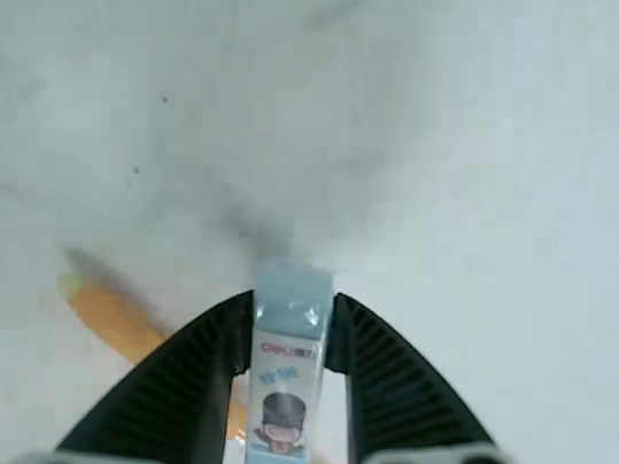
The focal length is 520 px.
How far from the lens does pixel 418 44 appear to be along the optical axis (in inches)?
5.70

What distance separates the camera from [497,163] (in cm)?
16.1

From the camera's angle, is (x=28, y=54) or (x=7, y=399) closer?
(x=28, y=54)

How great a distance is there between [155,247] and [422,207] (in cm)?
8.9

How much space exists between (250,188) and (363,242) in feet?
0.135

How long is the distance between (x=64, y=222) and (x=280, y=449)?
100 mm

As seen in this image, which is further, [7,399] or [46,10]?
[7,399]

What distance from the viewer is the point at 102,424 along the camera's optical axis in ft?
0.283

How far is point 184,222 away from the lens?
17.0 cm

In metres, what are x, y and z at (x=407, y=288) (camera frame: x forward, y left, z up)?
(0.181, -0.034, -0.020)

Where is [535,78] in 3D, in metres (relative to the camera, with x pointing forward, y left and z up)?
(0.149, -0.063, 0.043)

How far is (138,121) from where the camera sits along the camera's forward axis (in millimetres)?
155

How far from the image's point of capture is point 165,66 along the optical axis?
0.148 metres

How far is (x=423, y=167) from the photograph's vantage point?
0.162m

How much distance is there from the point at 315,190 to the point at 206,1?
6.2cm

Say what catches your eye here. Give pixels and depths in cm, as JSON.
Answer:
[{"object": "pencil", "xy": [115, 308], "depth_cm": 18.3}, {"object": "eraser", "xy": [286, 397], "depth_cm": 12.9}]

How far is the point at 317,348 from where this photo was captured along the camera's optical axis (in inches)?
4.87
